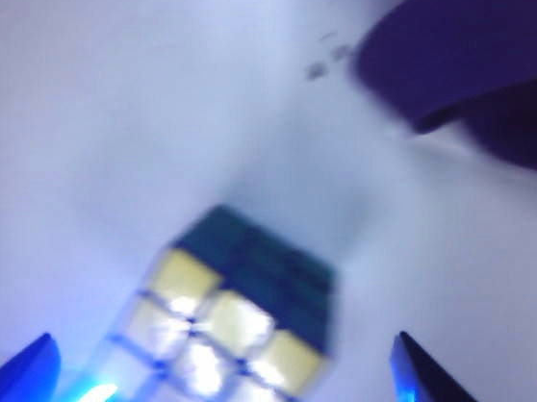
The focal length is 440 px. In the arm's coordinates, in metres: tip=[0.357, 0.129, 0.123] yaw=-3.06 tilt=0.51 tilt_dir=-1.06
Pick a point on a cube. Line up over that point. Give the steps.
Cube: pixel (214, 326)
Spot straight below the gripper: (296, 239)
Gap right in the image ≈ -0.015 m
Gap up in the image ≈ -0.015 m
Image right, in the arm's axes = (cos(yaw), sin(yaw)) = (cos(-3.06), sin(-3.06)) = (-0.997, -0.082)
Image up, in the arm's axes = (-sin(yaw), cos(yaw)) = (0.082, -0.997)
Move = gap right * image right + gap up * image up = -0.015 * (-0.997, -0.082) + (-0.015) * (0.082, -0.997) = (0.014, 0.016) m
Goal = tip + move = (0.357, 0.129) + (0.014, 0.016) = (0.371, 0.145) m
Distance to move = sqrt(0.014^2 + 0.016^2) = 0.021 m
Lined up before the move (within 0.02 m)? 0.021 >= 0.02, so no
